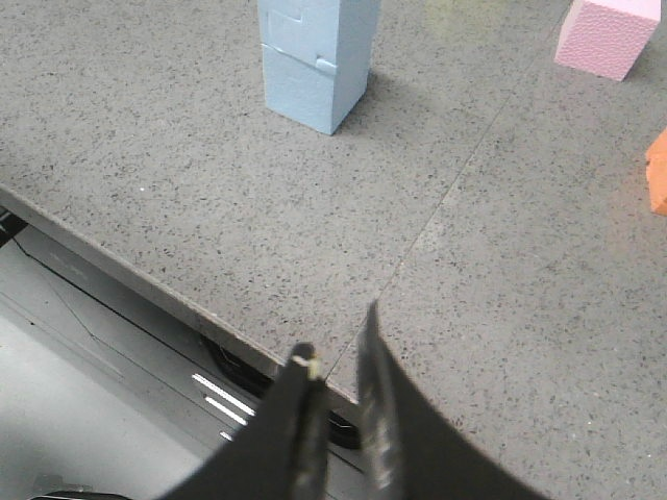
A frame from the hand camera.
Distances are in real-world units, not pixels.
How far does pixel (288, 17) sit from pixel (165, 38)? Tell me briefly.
Straight line: 17.0 cm.

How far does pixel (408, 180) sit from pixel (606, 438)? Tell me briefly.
Straight line: 20.0 cm.

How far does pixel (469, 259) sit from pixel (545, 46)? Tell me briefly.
Straight line: 25.7 cm.

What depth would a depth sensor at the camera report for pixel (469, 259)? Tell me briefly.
Approximately 33.8 cm.

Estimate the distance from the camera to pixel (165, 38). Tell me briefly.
44.9 cm, roughly.

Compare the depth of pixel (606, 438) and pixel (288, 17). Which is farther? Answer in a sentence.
Pixel (288, 17) is further away.

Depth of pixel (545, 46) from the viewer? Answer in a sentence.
It's about 47.5 cm away.

